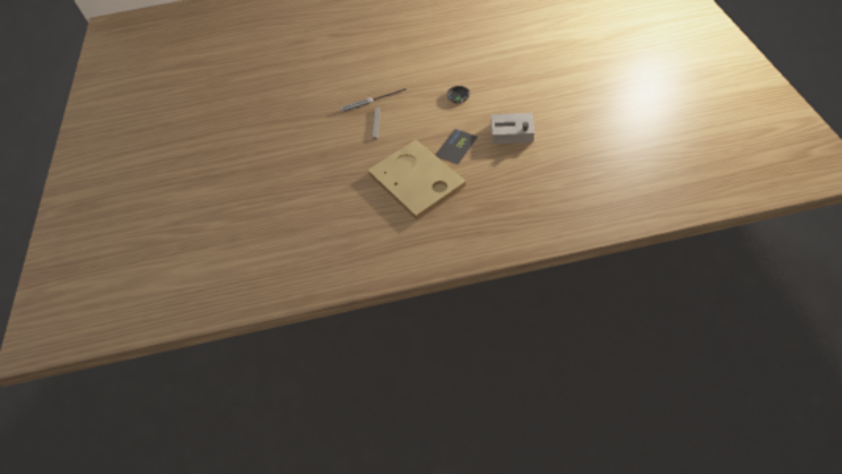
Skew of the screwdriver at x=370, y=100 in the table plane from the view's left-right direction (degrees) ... 21
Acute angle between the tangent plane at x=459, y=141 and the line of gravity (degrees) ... 90
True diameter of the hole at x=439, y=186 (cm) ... 3.0
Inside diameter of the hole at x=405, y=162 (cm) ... 4.3
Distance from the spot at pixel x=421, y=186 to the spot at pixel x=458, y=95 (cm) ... 27.2
